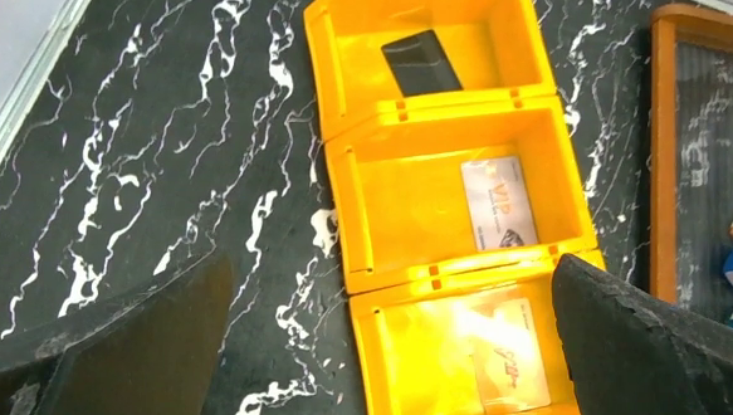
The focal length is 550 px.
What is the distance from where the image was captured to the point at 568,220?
15.74 inches

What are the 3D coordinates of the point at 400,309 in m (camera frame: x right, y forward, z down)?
(0.027, 0.433, 0.081)

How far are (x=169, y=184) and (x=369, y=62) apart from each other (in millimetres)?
198

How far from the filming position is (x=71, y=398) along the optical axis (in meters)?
0.080

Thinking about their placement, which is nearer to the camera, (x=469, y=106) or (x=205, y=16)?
(x=469, y=106)

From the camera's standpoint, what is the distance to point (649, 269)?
462 millimetres

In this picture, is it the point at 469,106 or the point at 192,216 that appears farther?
the point at 192,216

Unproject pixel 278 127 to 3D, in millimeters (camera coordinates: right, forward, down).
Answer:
(-74, 464, -68)

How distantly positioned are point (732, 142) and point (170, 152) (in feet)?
1.684

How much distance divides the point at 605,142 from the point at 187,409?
1.502ft

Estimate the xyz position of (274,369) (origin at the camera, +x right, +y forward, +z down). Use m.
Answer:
(-0.069, 0.418, 0.122)

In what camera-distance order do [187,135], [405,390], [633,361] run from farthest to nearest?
[187,135] > [405,390] > [633,361]

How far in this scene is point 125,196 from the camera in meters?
0.440

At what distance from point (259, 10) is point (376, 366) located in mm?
324

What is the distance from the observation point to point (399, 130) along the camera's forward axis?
40.3 centimetres

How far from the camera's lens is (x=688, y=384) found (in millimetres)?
78

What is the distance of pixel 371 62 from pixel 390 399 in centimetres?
28.2

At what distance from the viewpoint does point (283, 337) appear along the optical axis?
1.392 feet

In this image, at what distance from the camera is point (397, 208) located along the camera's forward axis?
1.486 ft

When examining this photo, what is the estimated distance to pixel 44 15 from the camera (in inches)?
18.03

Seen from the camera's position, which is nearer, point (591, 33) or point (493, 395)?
point (493, 395)

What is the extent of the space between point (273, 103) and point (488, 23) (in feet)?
0.684

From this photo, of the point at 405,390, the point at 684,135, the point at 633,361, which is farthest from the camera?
the point at 684,135
